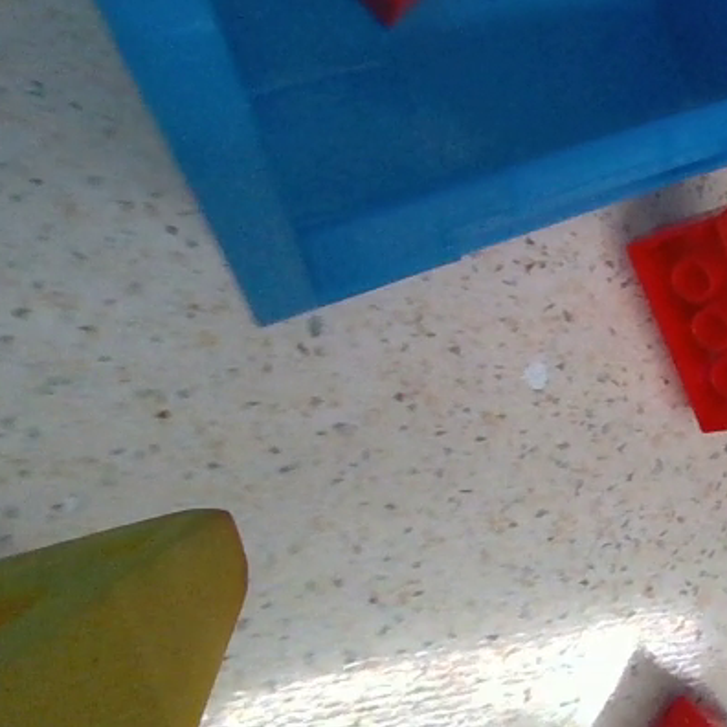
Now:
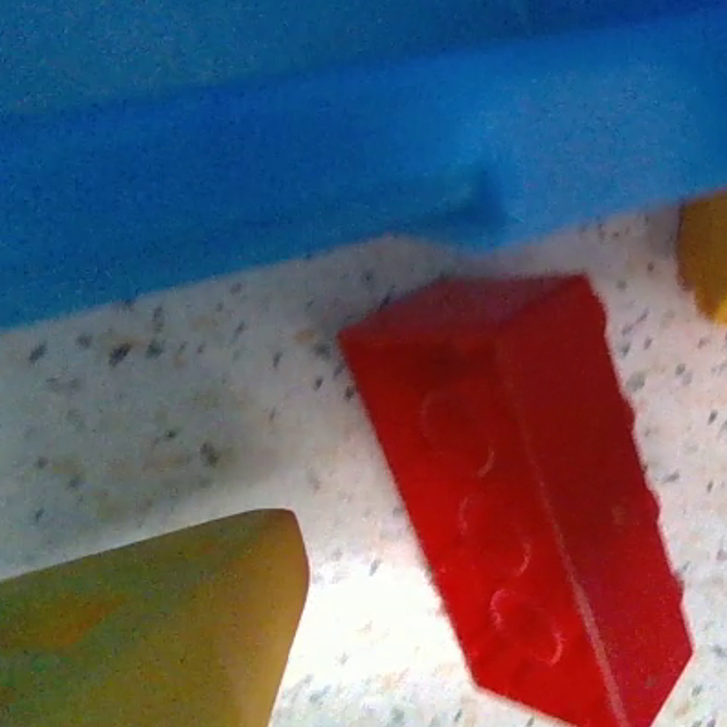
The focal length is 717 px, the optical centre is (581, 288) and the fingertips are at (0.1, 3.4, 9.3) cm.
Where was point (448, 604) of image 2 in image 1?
[684, 386]
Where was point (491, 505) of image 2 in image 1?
[711, 311]
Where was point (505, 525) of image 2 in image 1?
[720, 319]
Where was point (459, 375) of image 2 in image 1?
[692, 251]
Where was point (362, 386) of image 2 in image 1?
[638, 272]
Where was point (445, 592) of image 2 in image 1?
[681, 377]
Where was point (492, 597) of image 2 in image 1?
[711, 369]
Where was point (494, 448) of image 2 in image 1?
[714, 281]
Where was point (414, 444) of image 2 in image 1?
[666, 296]
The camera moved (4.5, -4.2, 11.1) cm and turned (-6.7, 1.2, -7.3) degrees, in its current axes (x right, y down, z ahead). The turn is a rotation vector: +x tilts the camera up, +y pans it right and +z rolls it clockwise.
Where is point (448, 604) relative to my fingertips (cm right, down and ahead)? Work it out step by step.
Match in image 1: (684, 386)
Lens distortion: small
Corrected for the turn = (684, 386) rotated by (6.7, -1.2, 7.3) degrees = (660, 313)
Parallax in y = 313 - 604 = -291 px
Pixels from centre = 313 - 288 = 25 px
Depth = (focal length · move down - pixels from centre · move ahead) / parallax = (717 · (-4.2) - 25 · 11.1) / (-291) = (-3011.4 - 277.5) / (-291) = -3288.9 / (-291) = 11.3 cm
Right of the camera = (x - centre x) · depth / focal length = (448 - 581) · 11.3 / 717 = -2.1 cm
Down from the camera = (y - centre y) · depth / focal length = (604 - 288) · 11.3 / 717 = 5.0 cm
From the fingertips = (right, down, depth) - fingertips = (-2.1, 5.0, 11.3) - (0.1, 3.4, 9.3) = (-2.2, 1.6, 2.0) cm
Would closing now pinch that exact spot? no
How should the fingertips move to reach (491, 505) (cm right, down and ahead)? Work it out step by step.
Match in image 1: (711, 311)
Lens distortion: small
Corrected for the turn = (711, 311) rotated by (6.7, -1.2, 7.3) degrees = (697, 243)
Parallax in y = 243 - 505 = -262 px
Pixels from centre = 243 - 288 = -45 px
Depth = (focal length · move down - pixels from centre · move ahead) / parallax = (717 · (-4.2) - (-45) · 11.1) / (-262) = (-3011.4 - (-499.5)) / (-262) = -2511.9 / (-262) = 9.6 cm
Right of the camera = (x - centre x) · depth / focal length = (491 - 581) · 9.6 / 717 = -1.2 cm
Down from the camera = (y - centre y) · depth / focal length = (505 - 288) · 9.6 / 717 = 2.9 cm
From the fingertips = (right, down, depth) - fingertips = (-1.2, 2.9, 9.6) - (0.1, 3.4, 9.3) = (-1.3, -0.5, 0.3) cm
Would closing now pinch that exact spot? yes
